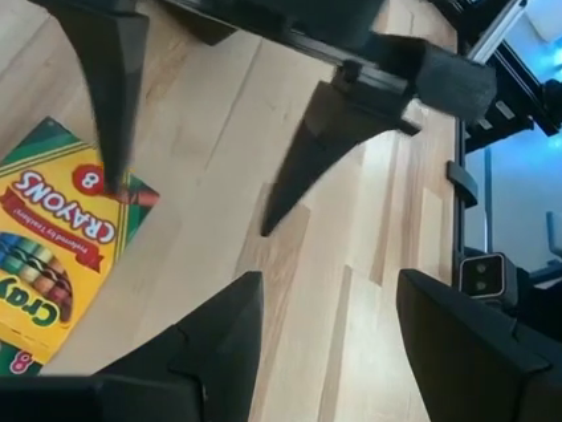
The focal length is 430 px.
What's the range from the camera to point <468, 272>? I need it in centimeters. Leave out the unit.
41

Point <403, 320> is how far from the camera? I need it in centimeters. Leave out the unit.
10

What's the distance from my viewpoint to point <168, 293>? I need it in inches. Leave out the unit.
10

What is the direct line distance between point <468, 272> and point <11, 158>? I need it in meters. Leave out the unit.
0.38

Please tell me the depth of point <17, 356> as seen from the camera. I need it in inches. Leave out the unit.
8

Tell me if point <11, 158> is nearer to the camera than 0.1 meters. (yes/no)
no

